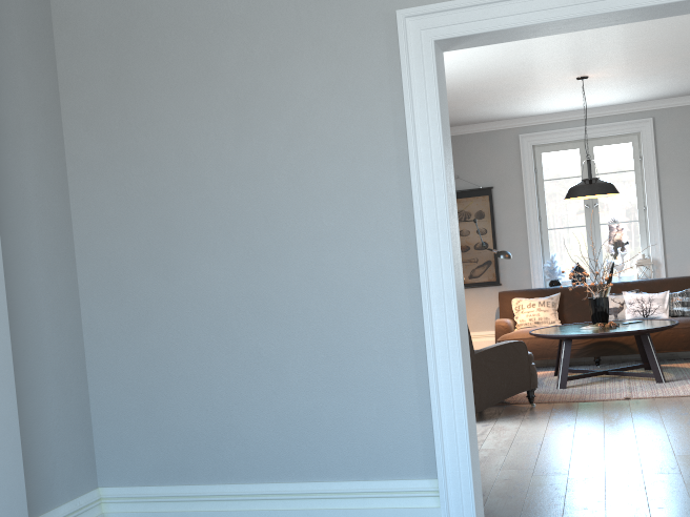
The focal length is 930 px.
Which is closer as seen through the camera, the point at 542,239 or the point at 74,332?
the point at 74,332

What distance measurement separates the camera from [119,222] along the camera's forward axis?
403cm

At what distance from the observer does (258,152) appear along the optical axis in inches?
152

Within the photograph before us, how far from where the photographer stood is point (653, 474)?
4.87 m

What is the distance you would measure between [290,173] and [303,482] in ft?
4.18

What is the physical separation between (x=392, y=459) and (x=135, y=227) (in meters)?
1.47

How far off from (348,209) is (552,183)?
7.30m

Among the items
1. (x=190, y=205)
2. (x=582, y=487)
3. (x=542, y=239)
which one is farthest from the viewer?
(x=542, y=239)

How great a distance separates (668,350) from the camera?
29.6ft

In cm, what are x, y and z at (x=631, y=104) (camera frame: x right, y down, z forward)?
(312, -168, 1031)

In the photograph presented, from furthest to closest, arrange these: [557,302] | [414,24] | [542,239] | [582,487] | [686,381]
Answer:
[542,239], [557,302], [686,381], [582,487], [414,24]

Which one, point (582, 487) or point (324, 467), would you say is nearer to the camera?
point (324, 467)

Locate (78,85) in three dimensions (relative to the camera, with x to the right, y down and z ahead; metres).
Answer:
(-1.16, -0.75, 4.07)

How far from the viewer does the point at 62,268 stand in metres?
3.98

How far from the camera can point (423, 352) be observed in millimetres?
3687

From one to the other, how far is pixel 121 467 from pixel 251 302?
3.15 ft

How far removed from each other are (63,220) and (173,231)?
49 centimetres

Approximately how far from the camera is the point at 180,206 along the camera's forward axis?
13.0 ft

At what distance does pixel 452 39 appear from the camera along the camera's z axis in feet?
12.0

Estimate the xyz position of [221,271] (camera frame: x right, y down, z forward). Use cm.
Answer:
(-52, 6, 391)

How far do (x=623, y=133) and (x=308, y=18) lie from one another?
737cm

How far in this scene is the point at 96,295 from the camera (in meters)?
4.06

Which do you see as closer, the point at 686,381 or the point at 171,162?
the point at 171,162
